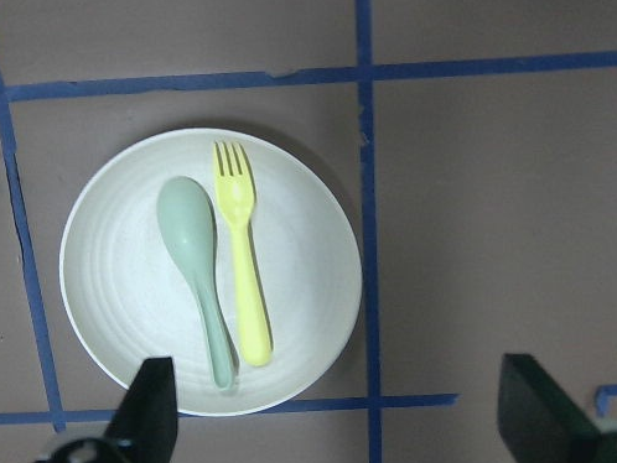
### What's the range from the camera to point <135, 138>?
Around 38.5cm

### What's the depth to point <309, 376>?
Around 41.2cm

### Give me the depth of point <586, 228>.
Around 40.8cm

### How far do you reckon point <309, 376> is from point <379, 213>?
Around 12.6cm

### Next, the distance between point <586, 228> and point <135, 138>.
Around 31.6cm

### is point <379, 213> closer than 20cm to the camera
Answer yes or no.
No

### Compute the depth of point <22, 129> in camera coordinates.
Around 38.1cm

